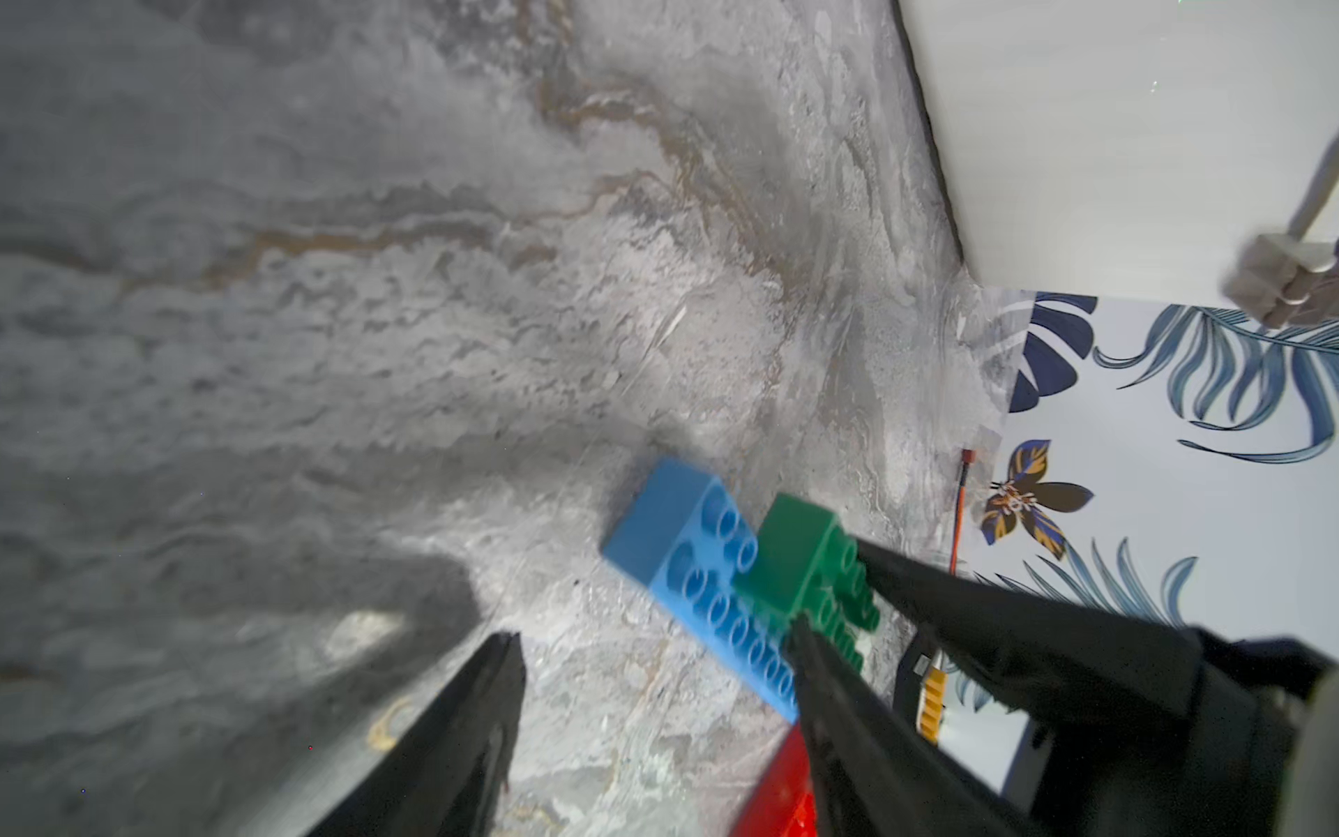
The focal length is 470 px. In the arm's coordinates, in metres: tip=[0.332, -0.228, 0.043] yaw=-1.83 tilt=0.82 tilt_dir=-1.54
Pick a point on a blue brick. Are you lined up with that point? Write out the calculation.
Blue brick: pixel (685, 542)
Where the gripper would land if lowered vertically: (566, 588)
Gap right in the picture ≈ 0.026 m
Gap up in the picture ≈ 0.009 m
Picture right, in the arm's axes = (cos(yaw), sin(yaw)) = (cos(-1.83), sin(-1.83)) = (-0.256, -0.967)
Picture up, in the arm's axes = (-sin(yaw), cos(yaw)) = (0.967, -0.256)
Move = gap right × picture right + gap up × picture up = 0.026 × (-0.256, -0.967) + 0.009 × (0.967, -0.256) = (0.002, -0.027) m
Goal = tip + move = (0.332, -0.228) + (0.002, -0.027) = (0.334, -0.255) m
Distance to move = √(0.002² + (-0.027)²) = 0.027 m
Lined up (within 0.02 m)? 0.027 ≥ 0.02, so no
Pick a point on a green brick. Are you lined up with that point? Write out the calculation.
Green brick: pixel (806, 577)
Where the gripper would land if lowered vertically: (566, 588)
Gap right in the picture ≈ 0.053 m
Gap up in the picture ≈ -0.006 m, ignoring height (the point only appears above the landing spot because of the viewpoint)
Picture right, in the arm's axes = (cos(yaw), sin(yaw)) = (cos(-1.83), sin(-1.83)) = (-0.256, -0.967)
Picture up, in the arm's axes = (-sin(yaw), cos(yaw)) = (0.967, -0.256)
Move = gap right × picture right + gap up × picture up = 0.053 × (-0.256, -0.967) + (-0.006) × (0.967, -0.256) = (-0.019, -0.050) m
Goal = tip + move = (0.332, -0.228) + (-0.019, -0.050) = (0.313, -0.278) m
Distance to move = √((-0.019)² + (-0.050)²) = 0.053 m
Lined up (within 0.02 m)? 0.053 ≥ 0.02, so no
